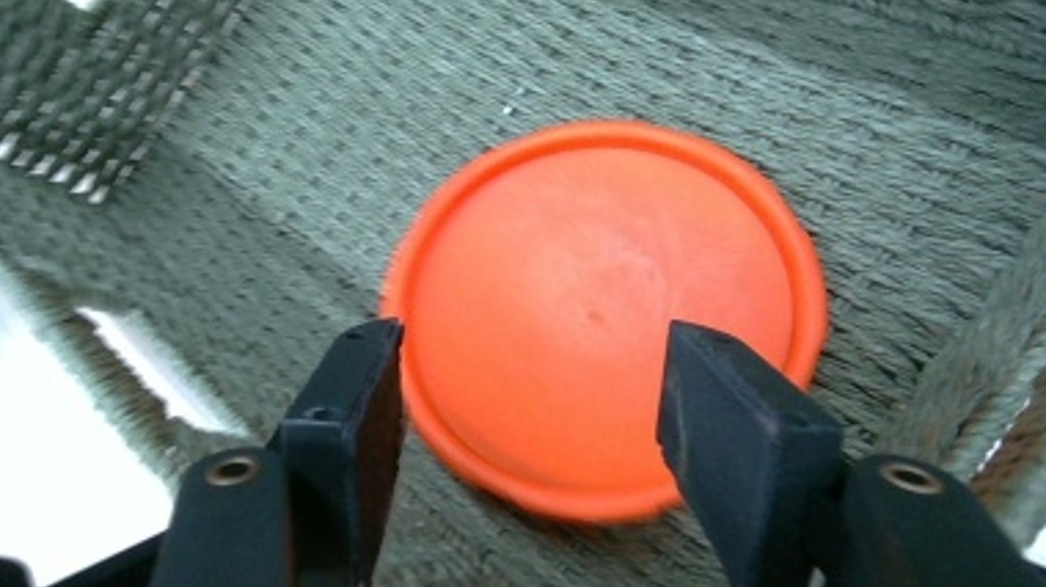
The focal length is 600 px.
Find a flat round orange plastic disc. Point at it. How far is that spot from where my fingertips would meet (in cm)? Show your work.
Where the fingertips would meet: pixel (519, 354), depth ≈ 11.2 cm
Flat round orange plastic disc: pixel (604, 312), depth ≈ 21.6 cm
Forward = object depth - fingertip depth = 21.6 - 11.2 = 10.4 cm
Right of the fingertips ≈ 3.9 cm
Down from the fingertips ≈ -0.9 cm
Straight-line distance = sqrt(forward^2 + right^2 + down^2) = sqrt(10.4^2 + 3.9^2 + (-0.9)^2) = 11.1 cm
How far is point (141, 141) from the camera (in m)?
0.339
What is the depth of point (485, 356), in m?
0.225
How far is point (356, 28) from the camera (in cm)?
31.3
